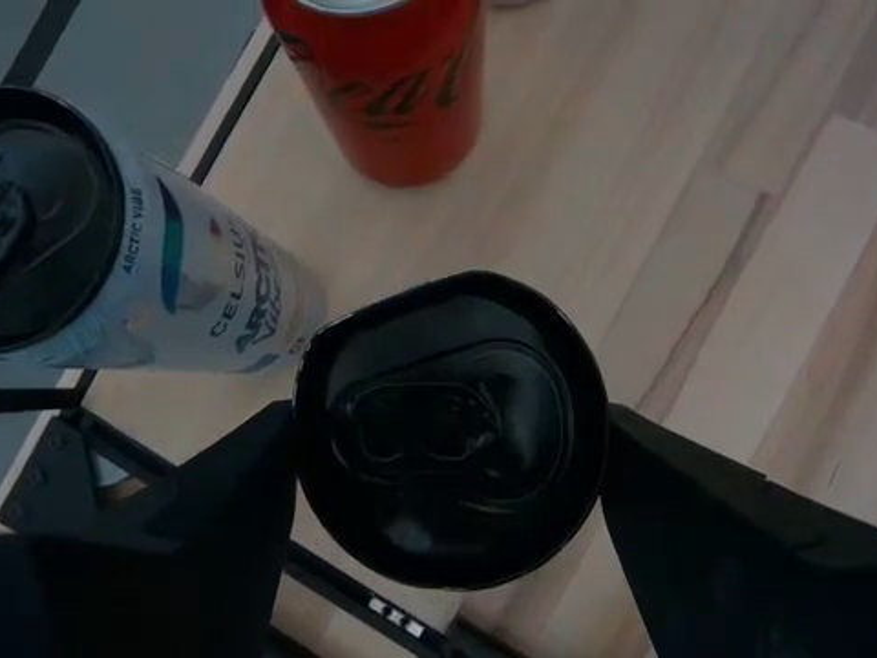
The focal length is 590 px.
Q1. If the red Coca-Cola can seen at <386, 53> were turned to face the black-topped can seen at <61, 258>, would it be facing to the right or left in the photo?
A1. left

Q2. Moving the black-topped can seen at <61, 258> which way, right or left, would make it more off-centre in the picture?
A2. left

